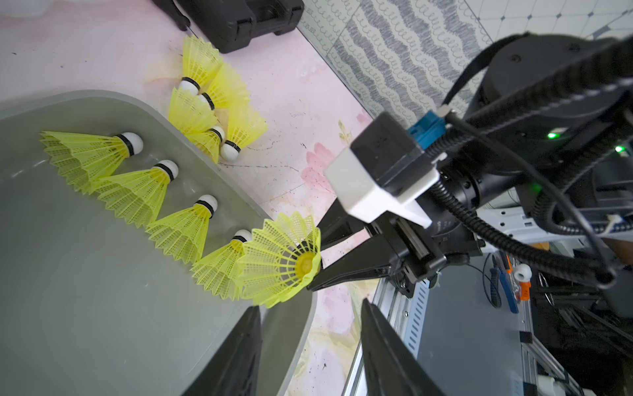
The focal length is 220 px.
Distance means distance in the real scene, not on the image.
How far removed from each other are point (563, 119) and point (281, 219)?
6.69 inches

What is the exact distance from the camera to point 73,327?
21.2 centimetres

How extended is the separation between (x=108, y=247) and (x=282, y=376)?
23.1 cm

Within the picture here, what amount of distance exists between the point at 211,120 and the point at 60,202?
0.592 feet

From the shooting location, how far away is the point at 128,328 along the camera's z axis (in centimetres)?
23.1

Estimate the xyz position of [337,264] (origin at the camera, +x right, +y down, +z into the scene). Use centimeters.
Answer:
(2.0, 5.4, 17.9)

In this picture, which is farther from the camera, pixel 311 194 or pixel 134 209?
pixel 311 194

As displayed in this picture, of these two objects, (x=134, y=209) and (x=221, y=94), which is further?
(x=221, y=94)

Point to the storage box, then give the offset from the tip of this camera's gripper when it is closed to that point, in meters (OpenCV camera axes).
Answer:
(85, 291), offset (-0.227, 0.042, 0.128)

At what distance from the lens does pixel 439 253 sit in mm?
155

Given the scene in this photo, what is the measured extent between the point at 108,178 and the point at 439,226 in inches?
12.30

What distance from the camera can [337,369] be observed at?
33.6 centimetres

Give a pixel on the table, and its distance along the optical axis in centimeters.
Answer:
(291, 85), 47.6 centimeters

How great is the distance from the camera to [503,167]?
0.500 feet

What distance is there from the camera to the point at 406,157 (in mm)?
100

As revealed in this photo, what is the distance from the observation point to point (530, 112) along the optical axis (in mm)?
80

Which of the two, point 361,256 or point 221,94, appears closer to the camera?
point 361,256

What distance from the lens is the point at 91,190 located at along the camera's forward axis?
0.770ft

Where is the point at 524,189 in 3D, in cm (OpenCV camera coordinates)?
(18.2, -0.3, 19.0)
